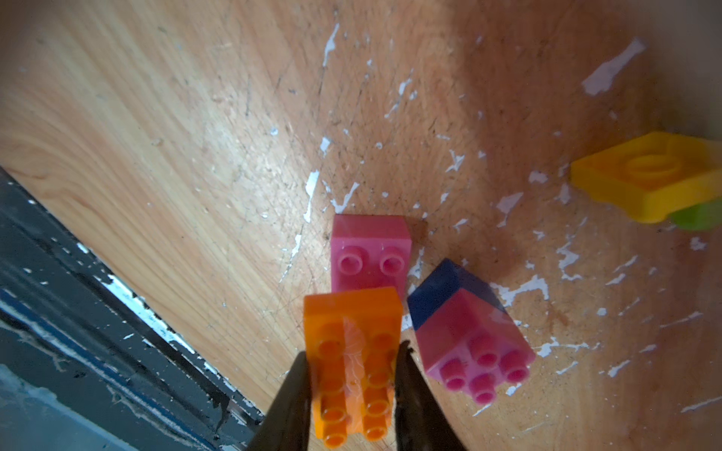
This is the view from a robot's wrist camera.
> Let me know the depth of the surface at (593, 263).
roughly 5.0 in
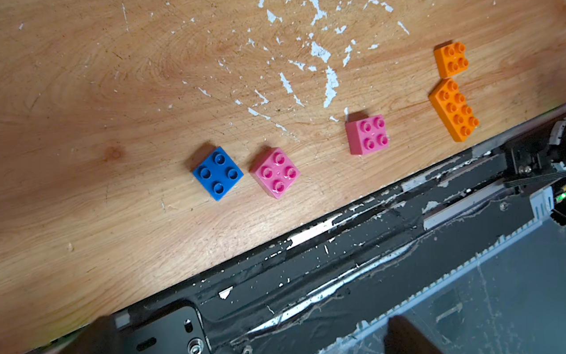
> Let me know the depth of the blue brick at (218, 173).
roughly 9.8 in
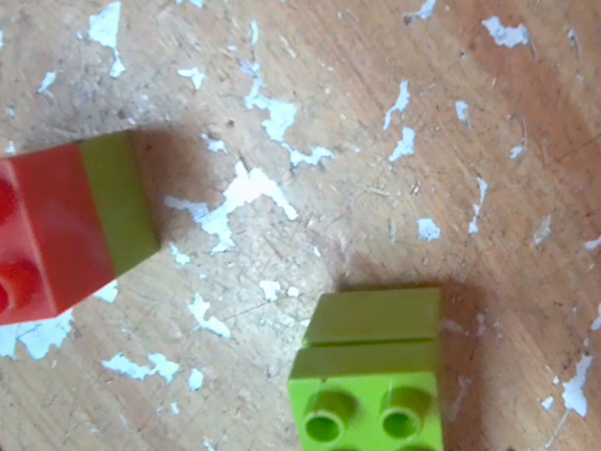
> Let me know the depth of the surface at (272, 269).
roughly 6.2 in
